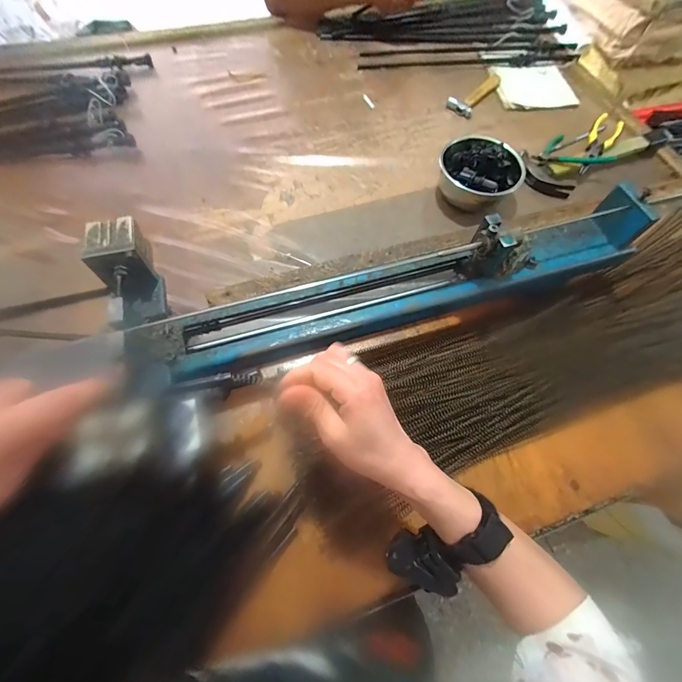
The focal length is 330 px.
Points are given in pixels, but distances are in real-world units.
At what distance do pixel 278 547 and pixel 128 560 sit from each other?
0.481ft

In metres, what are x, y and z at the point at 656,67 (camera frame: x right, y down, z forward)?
(1.246, -1.083, 1.306)

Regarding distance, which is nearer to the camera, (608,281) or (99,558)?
(99,558)

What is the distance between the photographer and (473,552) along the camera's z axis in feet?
0.890

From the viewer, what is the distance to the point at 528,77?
789 millimetres

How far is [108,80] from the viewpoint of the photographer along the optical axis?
0.634m

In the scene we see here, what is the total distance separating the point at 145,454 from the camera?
0.327 m

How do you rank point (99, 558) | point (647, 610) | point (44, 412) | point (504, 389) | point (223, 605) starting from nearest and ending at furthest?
point (44, 412) → point (99, 558) → point (223, 605) → point (504, 389) → point (647, 610)

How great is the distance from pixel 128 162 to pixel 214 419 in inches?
25.75

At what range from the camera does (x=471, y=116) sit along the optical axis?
729mm

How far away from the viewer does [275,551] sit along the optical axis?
1.227ft

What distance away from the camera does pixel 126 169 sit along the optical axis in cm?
71.4

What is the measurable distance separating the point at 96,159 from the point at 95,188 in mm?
68

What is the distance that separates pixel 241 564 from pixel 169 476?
0.415ft

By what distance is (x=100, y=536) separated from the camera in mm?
300

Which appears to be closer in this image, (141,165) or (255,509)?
(255,509)

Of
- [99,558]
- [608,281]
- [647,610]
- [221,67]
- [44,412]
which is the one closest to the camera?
[44,412]

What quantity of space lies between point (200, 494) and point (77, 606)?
122mm

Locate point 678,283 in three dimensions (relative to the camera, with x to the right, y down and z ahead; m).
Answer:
(0.566, -0.097, 0.554)

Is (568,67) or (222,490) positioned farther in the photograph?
(568,67)

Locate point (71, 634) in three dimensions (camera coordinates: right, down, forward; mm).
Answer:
(-225, 245, 276)

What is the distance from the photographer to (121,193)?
73.0 cm

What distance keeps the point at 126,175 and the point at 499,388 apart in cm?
84.8
